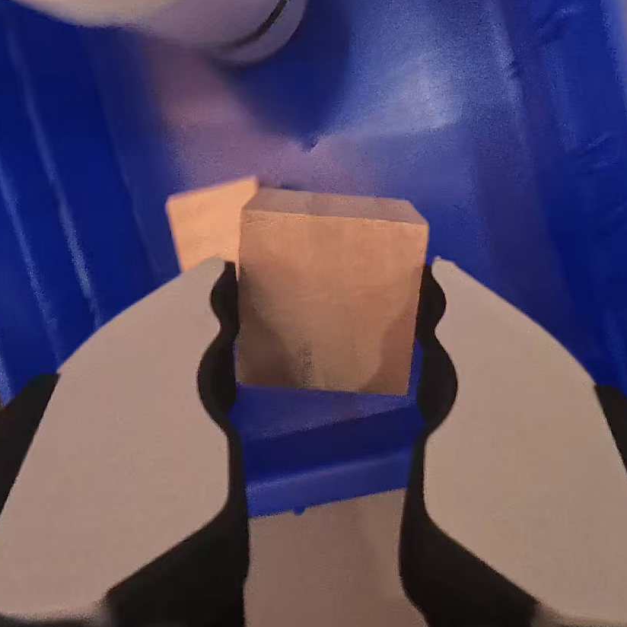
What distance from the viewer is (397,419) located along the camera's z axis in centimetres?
27.7

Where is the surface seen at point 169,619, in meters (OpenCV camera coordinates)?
(-0.016, 0.034, 0.068)

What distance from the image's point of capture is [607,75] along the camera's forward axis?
0.167m

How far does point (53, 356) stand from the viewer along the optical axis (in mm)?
234

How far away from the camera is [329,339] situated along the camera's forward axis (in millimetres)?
132

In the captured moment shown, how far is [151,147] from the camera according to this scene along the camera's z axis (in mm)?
294

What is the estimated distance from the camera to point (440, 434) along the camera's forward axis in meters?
0.083

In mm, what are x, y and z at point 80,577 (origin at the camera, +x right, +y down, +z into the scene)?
(-24, 28, 65)

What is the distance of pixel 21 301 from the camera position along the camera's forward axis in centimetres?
22.7

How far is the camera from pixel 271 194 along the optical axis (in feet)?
0.480

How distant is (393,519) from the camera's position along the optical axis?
0.296 meters

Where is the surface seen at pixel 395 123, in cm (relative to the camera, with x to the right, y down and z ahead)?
(3.7, -8.3, 26.8)
